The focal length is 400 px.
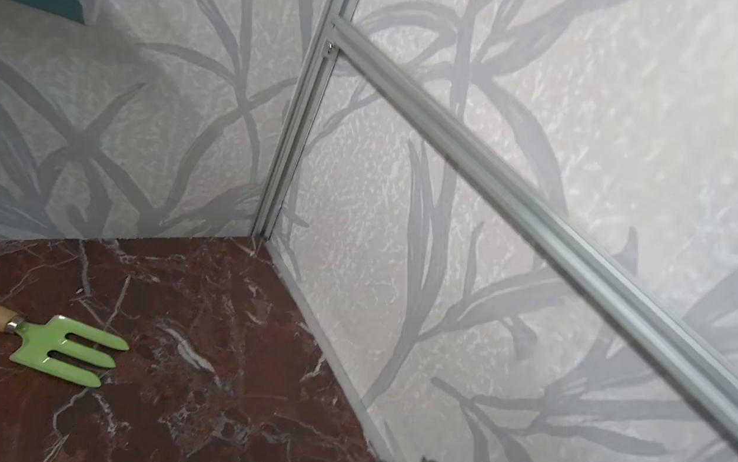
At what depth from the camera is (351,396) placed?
2.010 feet

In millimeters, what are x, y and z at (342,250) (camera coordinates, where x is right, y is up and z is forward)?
(-41, -31, 664)

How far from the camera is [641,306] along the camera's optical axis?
314mm

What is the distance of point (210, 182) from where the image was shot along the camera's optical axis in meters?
0.72

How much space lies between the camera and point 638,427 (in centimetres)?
34.5

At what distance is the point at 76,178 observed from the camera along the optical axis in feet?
2.01

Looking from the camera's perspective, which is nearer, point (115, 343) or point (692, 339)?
point (692, 339)

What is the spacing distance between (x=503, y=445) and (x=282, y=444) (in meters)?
0.28

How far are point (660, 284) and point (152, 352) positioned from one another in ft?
1.91

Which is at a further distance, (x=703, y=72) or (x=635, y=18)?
(x=635, y=18)

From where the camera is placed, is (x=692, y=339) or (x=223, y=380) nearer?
(x=692, y=339)

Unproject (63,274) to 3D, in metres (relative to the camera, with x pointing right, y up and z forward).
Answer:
(-0.402, -0.056, 0.561)

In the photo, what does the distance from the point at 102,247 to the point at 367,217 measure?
39.3cm

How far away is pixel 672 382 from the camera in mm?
326

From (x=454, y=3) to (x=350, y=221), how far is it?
1.053ft

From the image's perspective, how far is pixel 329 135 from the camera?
2.239ft

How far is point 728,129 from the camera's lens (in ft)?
0.98

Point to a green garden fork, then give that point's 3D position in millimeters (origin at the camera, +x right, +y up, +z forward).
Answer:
(59, 347), at (-353, -127, 483)
